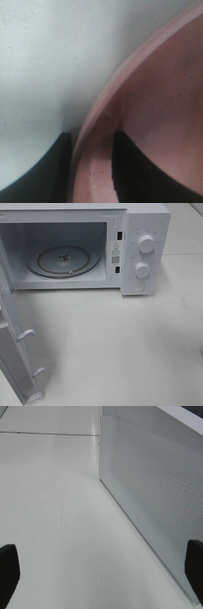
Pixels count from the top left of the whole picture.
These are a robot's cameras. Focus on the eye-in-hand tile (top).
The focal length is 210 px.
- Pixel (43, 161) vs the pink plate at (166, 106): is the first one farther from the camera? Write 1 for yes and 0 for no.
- 0
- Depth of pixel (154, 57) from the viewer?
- 9.7 centimeters from the camera.
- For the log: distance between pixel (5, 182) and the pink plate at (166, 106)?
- Around 10.6 centimeters.
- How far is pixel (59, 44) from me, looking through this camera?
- About 10.3 centimeters from the camera.
